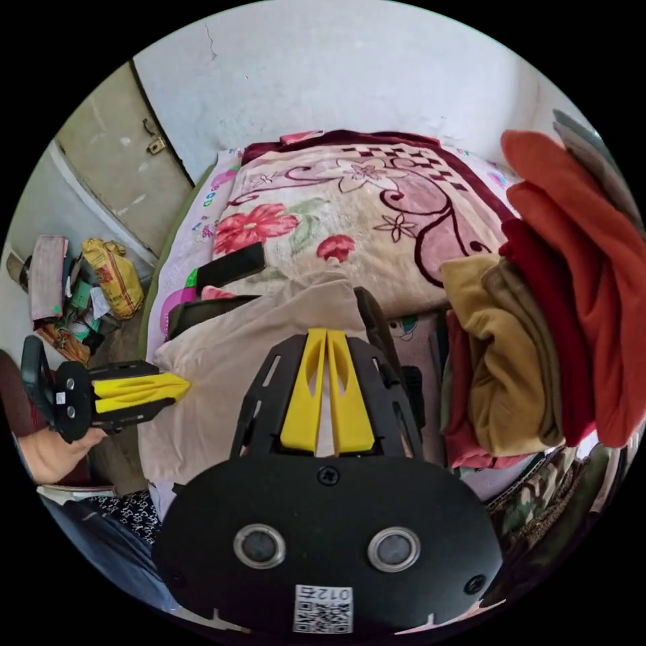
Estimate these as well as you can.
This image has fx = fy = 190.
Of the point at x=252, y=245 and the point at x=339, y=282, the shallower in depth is the point at x=339, y=282.
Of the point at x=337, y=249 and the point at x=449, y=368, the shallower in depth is the point at x=449, y=368.
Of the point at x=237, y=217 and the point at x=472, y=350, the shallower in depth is the point at x=472, y=350.
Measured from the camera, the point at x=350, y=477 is 1.7 inches away.
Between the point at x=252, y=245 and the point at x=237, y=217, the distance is 6.4 inches.
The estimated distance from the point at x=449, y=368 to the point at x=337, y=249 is 13.4 inches.
